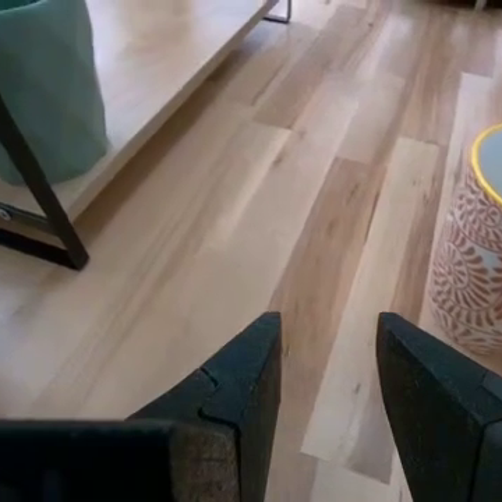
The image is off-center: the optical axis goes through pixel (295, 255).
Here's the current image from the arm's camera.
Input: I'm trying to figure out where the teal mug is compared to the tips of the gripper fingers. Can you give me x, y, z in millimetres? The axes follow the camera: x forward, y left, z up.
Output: (92, 129, 119)
